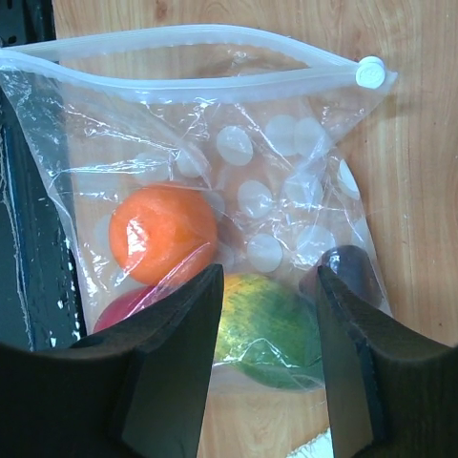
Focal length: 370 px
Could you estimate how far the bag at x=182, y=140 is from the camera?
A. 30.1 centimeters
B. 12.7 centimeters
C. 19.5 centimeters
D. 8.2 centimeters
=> A
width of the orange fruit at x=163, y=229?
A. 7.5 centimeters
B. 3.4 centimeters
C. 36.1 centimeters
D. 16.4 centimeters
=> A
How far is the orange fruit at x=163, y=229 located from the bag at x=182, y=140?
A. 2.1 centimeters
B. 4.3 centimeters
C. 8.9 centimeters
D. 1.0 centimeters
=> C
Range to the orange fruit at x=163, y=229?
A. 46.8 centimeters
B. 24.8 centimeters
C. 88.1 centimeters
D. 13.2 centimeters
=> B
